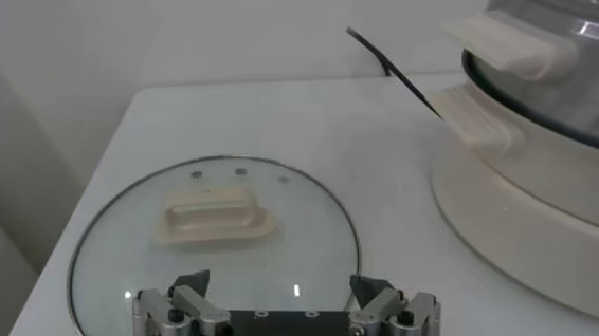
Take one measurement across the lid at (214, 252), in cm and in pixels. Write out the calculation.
Physical size ≈ 28.4 cm
Edge pixels: (69, 305), (342, 207)
Size in pixels = √((342 - 69)² + (305 - 207)²) = 290 px
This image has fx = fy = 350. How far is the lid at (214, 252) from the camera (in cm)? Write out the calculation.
Distance from the camera = focal length × physical size / size in pixels = 350 × 28.4 / 290 = 34.3 cm
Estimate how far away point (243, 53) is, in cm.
59.7
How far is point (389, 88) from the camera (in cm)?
60.3
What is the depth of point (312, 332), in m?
0.150
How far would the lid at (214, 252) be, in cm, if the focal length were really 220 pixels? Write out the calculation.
Distance from the camera = focal length × physical size / size in pixels = 220 × 28.4 / 290 = 21.5 cm
